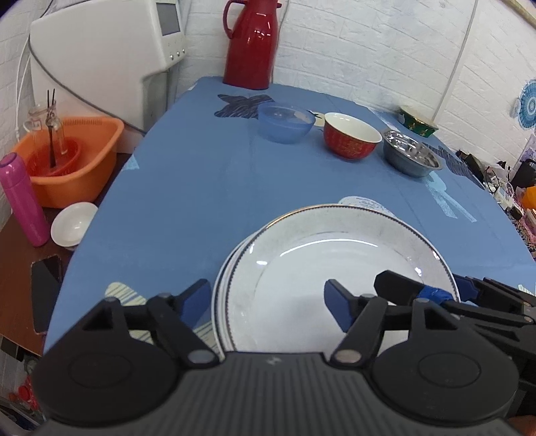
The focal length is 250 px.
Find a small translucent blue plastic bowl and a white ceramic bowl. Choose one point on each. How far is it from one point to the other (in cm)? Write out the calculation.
Small translucent blue plastic bowl: at (283, 123), depth ≈ 36.3 cm
White ceramic bowl: at (71, 223), depth ≈ 36.2 cm
Gap in the image plane ≈ 43.5 cm
Depth gap = 36.3 − 36.2 = 0.1 cm
Distance = √(gap in the image plane² + depth gap²) = √(43.5² + 0.1²) = 43.5 cm
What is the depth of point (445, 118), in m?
0.806
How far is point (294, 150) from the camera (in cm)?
38.9
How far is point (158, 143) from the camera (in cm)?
33.3
